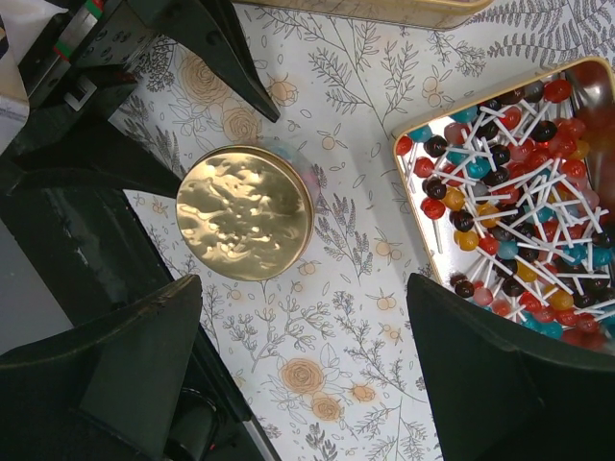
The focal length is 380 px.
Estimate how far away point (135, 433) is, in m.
0.09
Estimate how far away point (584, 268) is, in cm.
25.1
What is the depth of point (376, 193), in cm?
27.6
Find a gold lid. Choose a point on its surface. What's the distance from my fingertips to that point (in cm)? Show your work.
Where the fingertips would meet: at (304, 283), depth ≈ 14.9 cm
Gold lid: at (244, 204), depth ≈ 22.0 cm
Ahead = object depth - fingertip depth = 22.0 - 14.9 = 7.1 cm
Right of the fingertips ≈ -3.5 cm
Down from the fingertips ≈ -3.7 cm
Distance = sqrt(ahead^2 + right^2 + down^2) = sqrt(7.1^2 + (-3.5)^2 + (-3.7)^2) = 8.7 cm
